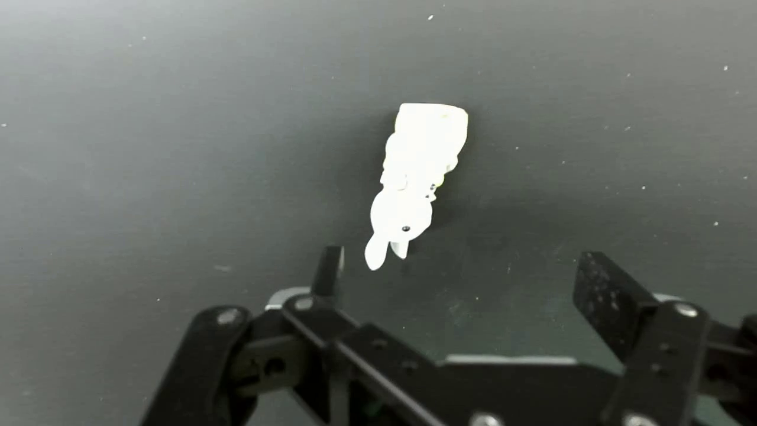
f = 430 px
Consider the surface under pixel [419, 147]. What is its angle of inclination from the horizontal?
27 degrees.
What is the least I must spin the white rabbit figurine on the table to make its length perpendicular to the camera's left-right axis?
19 degrees.
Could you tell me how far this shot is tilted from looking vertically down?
26 degrees.
